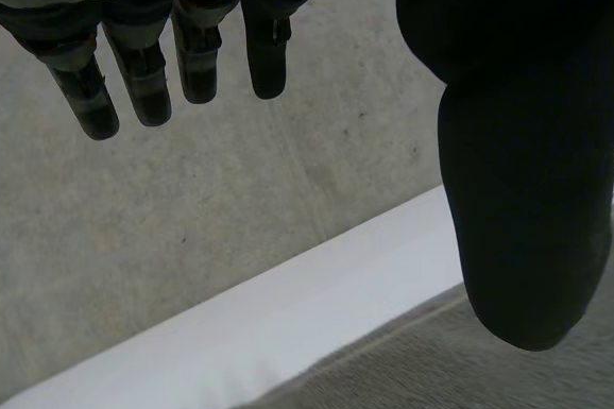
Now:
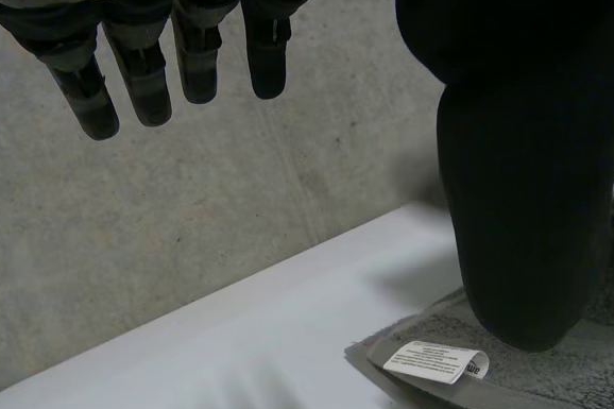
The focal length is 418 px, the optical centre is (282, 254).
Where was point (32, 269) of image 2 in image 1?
[32, 275]
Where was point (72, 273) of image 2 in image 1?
[75, 278]
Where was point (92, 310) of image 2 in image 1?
[97, 315]
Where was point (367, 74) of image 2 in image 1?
[375, 62]
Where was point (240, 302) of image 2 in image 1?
[250, 305]
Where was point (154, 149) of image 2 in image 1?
[156, 146]
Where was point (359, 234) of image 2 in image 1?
[369, 230]
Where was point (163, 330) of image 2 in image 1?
[171, 335]
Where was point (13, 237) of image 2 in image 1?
[11, 242]
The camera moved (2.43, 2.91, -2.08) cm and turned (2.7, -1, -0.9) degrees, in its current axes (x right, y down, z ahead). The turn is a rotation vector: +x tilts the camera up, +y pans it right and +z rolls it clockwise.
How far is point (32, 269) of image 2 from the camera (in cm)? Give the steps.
Match in image 1: (32, 275)
Lens distortion: small
Corrected for the turn = (32, 275) rotated by (-2.7, 1, 0.9) degrees = (41, 291)
Shift in y = 291 − 269 = 22 px
Pixels from centre = 291 − 254 = 37 px
Depth = (focal length × move down − pixels from centre × move ahead) / shift = (418 × 2.91 − 37 × (-2.08)) / 22 = (1216.38 − (-76.96)) / 22 = 1293.34 / 22 = 58.8 cm
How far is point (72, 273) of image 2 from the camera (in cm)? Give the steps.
Match in image 1: (75, 278)
Lens distortion: small
Corrected for the turn = (75, 278) rotated by (-2.7, 1, 0.9) degrees = (83, 294)
Shift in y = 294 − 273 = 21 px
Pixels from centre = 294 − 254 = 40 px
Depth = (focal length × move down − pixels from centre × move ahead) / shift = (418 × 2.91 − 40 × (-2.08)) / 21 = (1216.38 − (-83.2)) / 21 = 1299.58 / 21 = 61.9 cm
